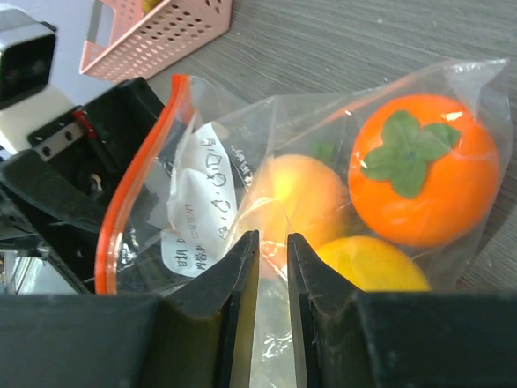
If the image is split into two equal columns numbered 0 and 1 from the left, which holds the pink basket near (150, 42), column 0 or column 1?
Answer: column 0
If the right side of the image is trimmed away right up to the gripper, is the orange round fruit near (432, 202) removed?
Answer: yes
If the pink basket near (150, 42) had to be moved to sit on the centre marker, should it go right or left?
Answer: right
